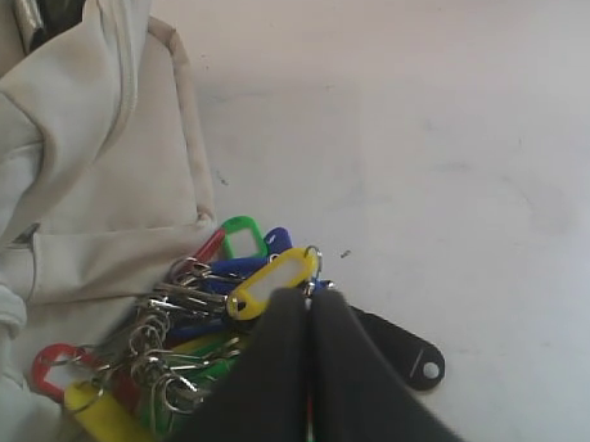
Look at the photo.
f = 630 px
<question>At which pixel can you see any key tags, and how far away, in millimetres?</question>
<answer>(270,280), 281mm</answer>
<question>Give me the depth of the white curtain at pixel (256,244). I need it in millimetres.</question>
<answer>Not in the image</answer>
